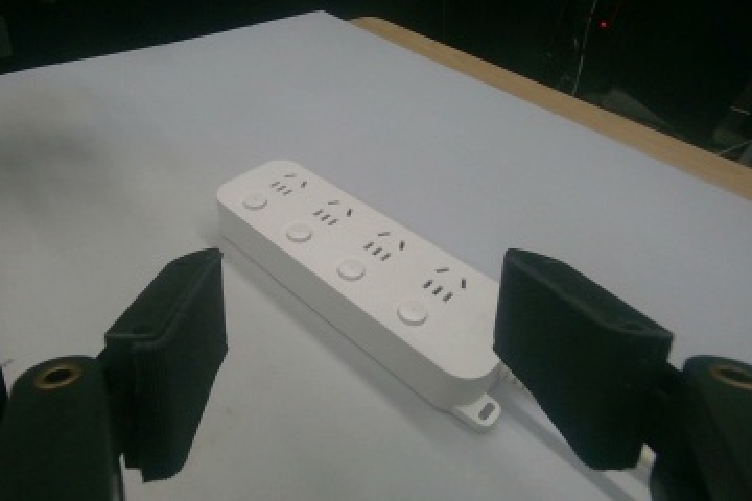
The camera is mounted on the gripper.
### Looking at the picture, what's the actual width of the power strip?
71 millimetres

